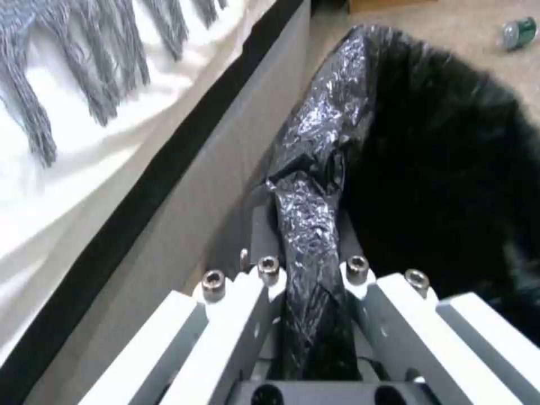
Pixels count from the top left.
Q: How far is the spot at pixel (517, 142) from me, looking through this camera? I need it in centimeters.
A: 17 centimeters
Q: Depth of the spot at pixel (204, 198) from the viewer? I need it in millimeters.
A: 572 millimeters
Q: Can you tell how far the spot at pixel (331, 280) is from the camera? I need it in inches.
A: 4 inches
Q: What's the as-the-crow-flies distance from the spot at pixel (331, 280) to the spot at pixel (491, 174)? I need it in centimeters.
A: 16 centimeters
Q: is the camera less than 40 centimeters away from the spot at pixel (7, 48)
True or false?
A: true
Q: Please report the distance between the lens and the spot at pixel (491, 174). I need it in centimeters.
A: 18 centimeters
